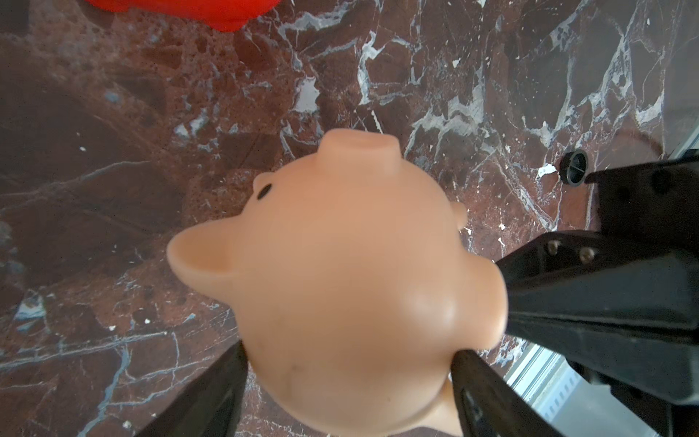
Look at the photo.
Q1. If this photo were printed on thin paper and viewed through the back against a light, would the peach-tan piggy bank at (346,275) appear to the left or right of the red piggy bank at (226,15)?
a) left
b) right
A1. a

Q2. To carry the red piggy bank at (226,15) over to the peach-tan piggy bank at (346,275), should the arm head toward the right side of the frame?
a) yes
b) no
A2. a

